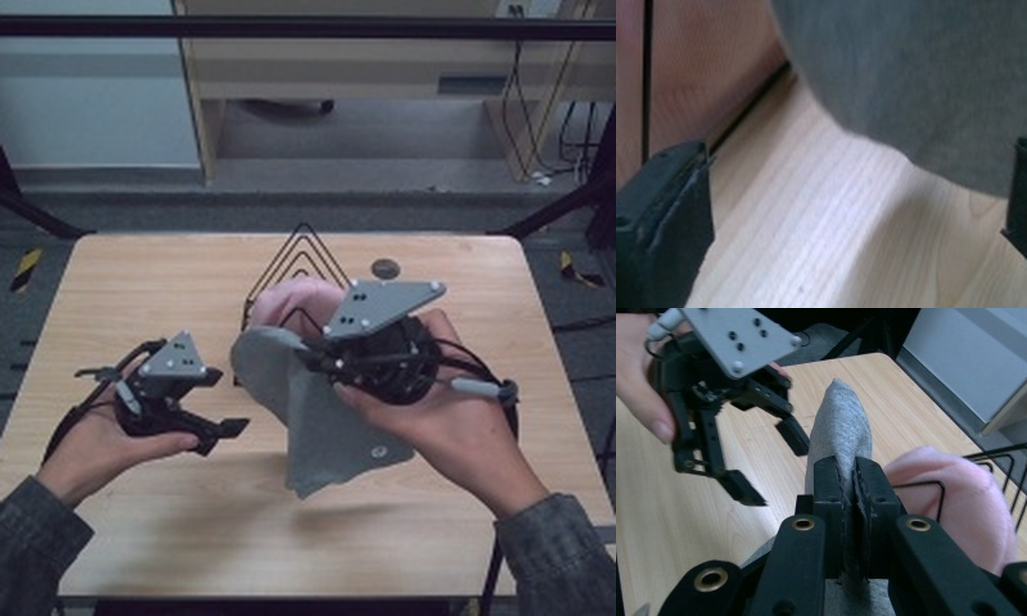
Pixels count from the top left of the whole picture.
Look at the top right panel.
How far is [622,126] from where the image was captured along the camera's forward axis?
20.6 centimetres

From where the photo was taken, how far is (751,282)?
22.8cm

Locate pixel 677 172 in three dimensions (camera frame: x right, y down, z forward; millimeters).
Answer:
(-29, 4, 90)

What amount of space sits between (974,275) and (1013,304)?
0.022 meters

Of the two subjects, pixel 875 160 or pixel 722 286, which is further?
pixel 875 160

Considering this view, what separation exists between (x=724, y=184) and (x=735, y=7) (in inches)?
3.85

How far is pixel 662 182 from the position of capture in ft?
0.277

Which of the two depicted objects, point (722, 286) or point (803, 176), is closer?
point (722, 286)

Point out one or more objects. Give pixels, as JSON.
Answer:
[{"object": "grey cloth", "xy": [1013, 19]}]

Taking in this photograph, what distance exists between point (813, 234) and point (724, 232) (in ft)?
0.156

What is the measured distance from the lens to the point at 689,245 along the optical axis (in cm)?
9.1

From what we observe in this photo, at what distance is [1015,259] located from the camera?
0.767 ft

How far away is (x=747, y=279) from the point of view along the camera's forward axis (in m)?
0.229

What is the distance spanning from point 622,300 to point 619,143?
159mm

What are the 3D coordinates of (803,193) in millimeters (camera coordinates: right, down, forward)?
(-11, 22, 252)

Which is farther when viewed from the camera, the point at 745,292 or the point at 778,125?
the point at 778,125

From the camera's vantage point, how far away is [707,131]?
268mm

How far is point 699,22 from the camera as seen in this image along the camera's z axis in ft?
0.671
